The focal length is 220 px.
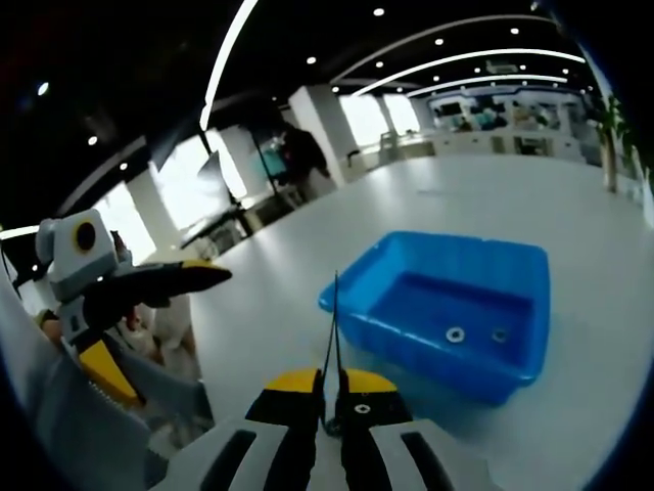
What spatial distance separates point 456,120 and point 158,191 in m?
6.03

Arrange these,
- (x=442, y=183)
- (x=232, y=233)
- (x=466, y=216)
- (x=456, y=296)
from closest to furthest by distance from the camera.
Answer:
1. (x=456, y=296)
2. (x=466, y=216)
3. (x=442, y=183)
4. (x=232, y=233)

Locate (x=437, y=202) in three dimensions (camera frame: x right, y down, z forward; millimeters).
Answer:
(228, -127, 402)

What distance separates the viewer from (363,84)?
3.47 m

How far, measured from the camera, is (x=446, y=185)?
473mm

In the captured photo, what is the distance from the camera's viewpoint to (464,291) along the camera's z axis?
18.0cm

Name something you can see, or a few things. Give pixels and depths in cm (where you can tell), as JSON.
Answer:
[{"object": "tweezers", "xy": [335, 327]}, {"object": "container", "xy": [450, 313], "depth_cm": 17.0}]

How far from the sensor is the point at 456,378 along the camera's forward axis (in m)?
0.11

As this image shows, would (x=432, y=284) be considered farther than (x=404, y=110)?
No

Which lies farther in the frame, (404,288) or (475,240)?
(404,288)

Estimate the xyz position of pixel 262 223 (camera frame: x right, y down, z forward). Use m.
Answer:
(-0.848, -0.497, 2.632)

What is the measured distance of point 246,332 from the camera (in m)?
0.26

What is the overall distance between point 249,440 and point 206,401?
205 mm

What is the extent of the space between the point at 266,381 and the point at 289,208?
7.257ft

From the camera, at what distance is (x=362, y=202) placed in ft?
1.93

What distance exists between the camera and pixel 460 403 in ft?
0.34

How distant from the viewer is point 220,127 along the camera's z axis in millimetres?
3109

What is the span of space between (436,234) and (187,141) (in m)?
4.32
